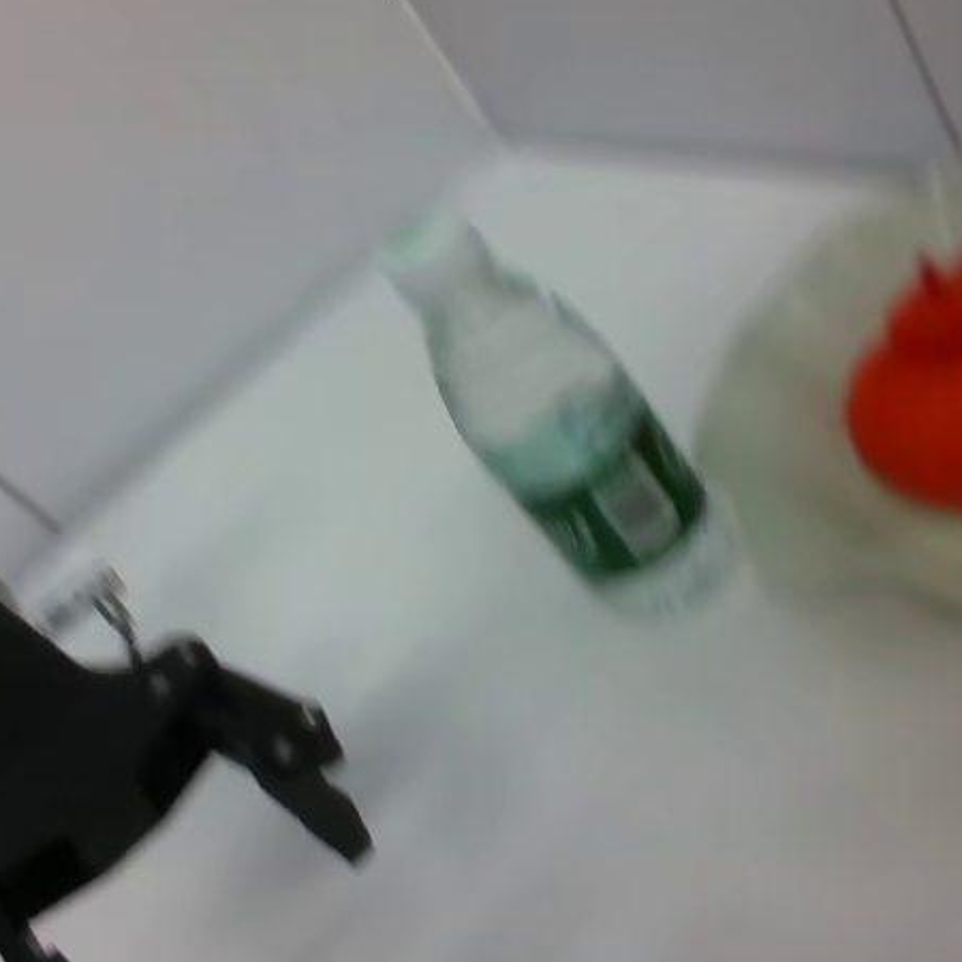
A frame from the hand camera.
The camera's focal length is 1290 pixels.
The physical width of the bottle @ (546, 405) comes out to 5.5 cm.
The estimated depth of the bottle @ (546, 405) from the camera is 42.0 cm.
